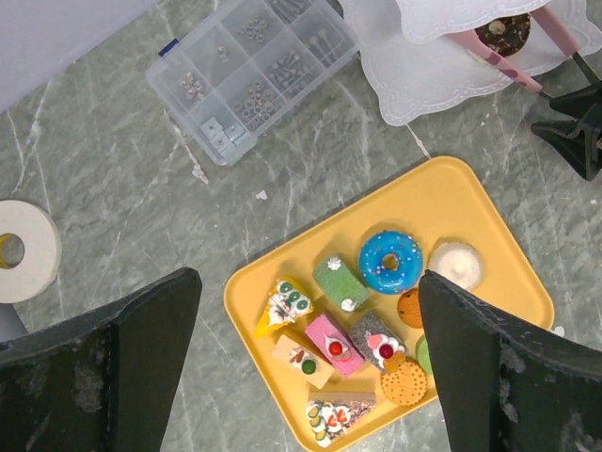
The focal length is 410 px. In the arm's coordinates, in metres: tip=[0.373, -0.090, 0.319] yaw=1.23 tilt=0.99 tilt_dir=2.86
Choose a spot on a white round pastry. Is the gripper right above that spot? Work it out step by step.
White round pastry: pixel (455, 263)
Spot straight below the gripper: (339, 273)
Error right in the picture ≈ 0.119 m
Error up in the picture ≈ 0.012 m
Picture right, in the arm's axes = (cos(yaw), sin(yaw)) = (cos(1.23), sin(1.23)) = (0.334, 0.942)
Picture up, in the arm's axes = (-sin(yaw), cos(yaw)) = (-0.942, 0.334)
Move = error right * picture right + error up * picture up = 0.119 * (0.334, 0.942) + 0.012 * (-0.942, 0.334) = (0.028, 0.116) m
Target = tip + move = (0.373, -0.090) + (0.028, 0.116) = (0.401, 0.026) m
Length of the move = sqrt(0.028^2 + 0.116^2) = 0.119 m
Lined up (within 0.02 m)? 0.119 >= 0.02, so no
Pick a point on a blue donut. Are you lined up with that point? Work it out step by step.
Blue donut: pixel (392, 245)
Spot straight below the gripper: (339, 273)
Error right in the picture ≈ 0.054 m
Error up in the picture ≈ 0.030 m
Picture right, in the arm's axes = (cos(yaw), sin(yaw)) = (cos(1.23), sin(1.23)) = (0.334, 0.942)
Picture up, in the arm's axes = (-sin(yaw), cos(yaw)) = (-0.942, 0.334)
Move = error right * picture right + error up * picture up = 0.054 * (0.334, 0.942) + 0.030 * (-0.942, 0.334) = (-0.010, 0.061) m
Target = tip + move = (0.373, -0.090) + (-0.010, 0.061) = (0.363, -0.029) m
Length of the move = sqrt((-0.010)^2 + 0.061^2) = 0.062 m
Lined up (within 0.02 m)? 0.062 >= 0.02, so no
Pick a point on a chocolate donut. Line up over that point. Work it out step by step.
Chocolate donut: pixel (502, 35)
Spot straight below the gripper: (339, 273)
Error right in the picture ≈ 0.168 m
Error up in the picture ≈ 0.251 m
Picture right, in the arm's axes = (cos(yaw), sin(yaw)) = (cos(1.23), sin(1.23)) = (0.334, 0.942)
Picture up, in the arm's axes = (-sin(yaw), cos(yaw)) = (-0.942, 0.334)
Move = error right * picture right + error up * picture up = 0.168 * (0.334, 0.942) + 0.251 * (-0.942, 0.334) = (-0.180, 0.242) m
Target = tip + move = (0.373, -0.090) + (-0.180, 0.242) = (0.193, 0.152) m
Length of the move = sqrt((-0.180)^2 + 0.242^2) = 0.302 m
Already lined up (within 0.02 m)? 0.302 >= 0.02, so no
